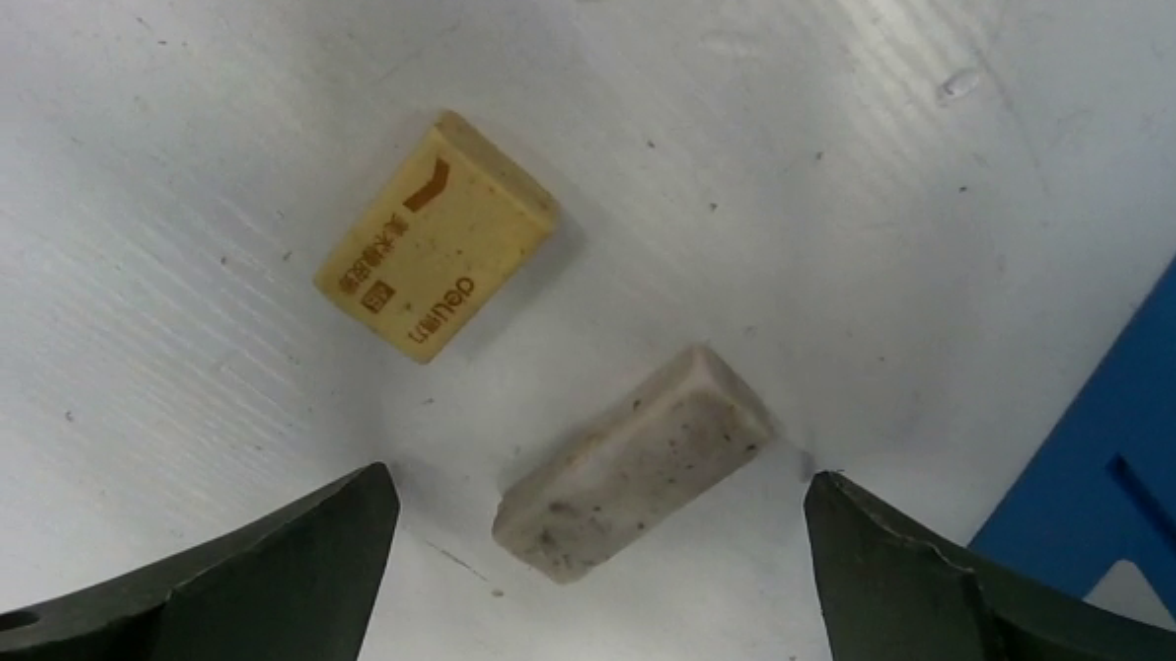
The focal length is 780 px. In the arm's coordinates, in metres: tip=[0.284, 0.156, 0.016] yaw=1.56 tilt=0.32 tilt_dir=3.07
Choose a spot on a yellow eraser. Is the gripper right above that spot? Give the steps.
Yellow eraser: at (458, 220)
Going straight down, the gripper lands at: (599, 486)
Gap right in the image ≈ -0.019 m
Gap up in the image ≈ 0.057 m
Image right, in the arm's axes = (cos(yaw), sin(yaw)) = (cos(1.56), sin(1.56)) = (0.011, 1.000)
Image up, in the arm's axes = (-sin(yaw), cos(yaw)) = (-1.000, 0.011)
Move = gap right × image right + gap up × image up = -0.019 × (0.011, 1.000) + 0.057 × (-1.000, 0.011) = (-0.057, -0.018) m
Goal = tip + move = (0.284, 0.156) + (-0.057, -0.018) = (0.227, 0.138) m
Length of the move = √((-0.057)² + (-0.018)²) = 0.060 m
Lined up (within 0.02 m)? 0.060 ≥ 0.02, so no
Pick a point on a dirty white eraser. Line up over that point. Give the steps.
Dirty white eraser: at (695, 423)
Going straight down, the gripper lands at: (599, 486)
Gap right in the image ≈ 0.018 m
Gap up in the image ≈ 0.019 m
Image right, in the arm's axes = (cos(yaw), sin(yaw)) = (cos(1.56), sin(1.56)) = (0.011, 1.000)
Image up, in the arm's axes = (-sin(yaw), cos(yaw)) = (-1.000, 0.011)
Move = gap right × image right + gap up × image up = 0.018 × (0.011, 1.000) + 0.019 × (-1.000, 0.011) = (-0.019, 0.018) m
Goal = tip + move = (0.284, 0.156) + (-0.019, 0.018) = (0.265, 0.174) m
Length of the move = √((-0.019)² + 0.018²) = 0.026 m
Already lined up (within 0.02 m)? 0.026 ≥ 0.02, so no
